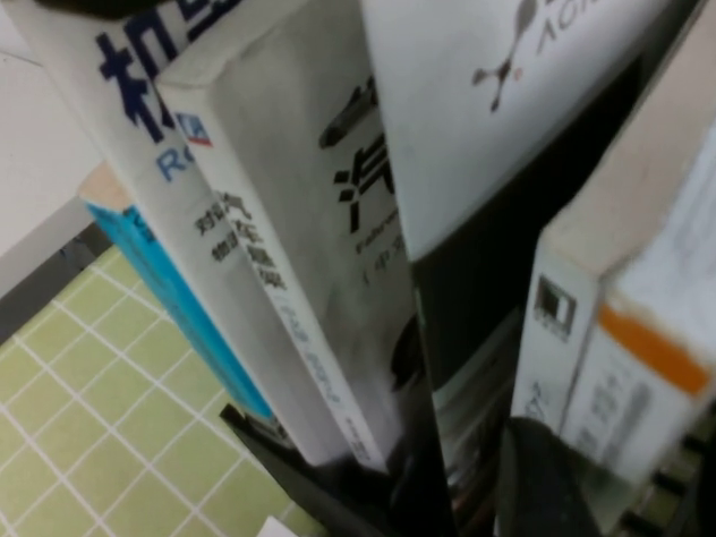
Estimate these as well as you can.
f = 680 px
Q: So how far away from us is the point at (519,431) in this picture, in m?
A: 0.105 metres
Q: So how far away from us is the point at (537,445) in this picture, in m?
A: 0.100 metres
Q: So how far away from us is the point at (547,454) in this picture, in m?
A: 0.097 metres
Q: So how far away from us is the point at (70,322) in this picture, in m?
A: 0.519 metres
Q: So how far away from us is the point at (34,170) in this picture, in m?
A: 0.693 metres
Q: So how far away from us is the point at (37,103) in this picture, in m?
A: 0.795 metres
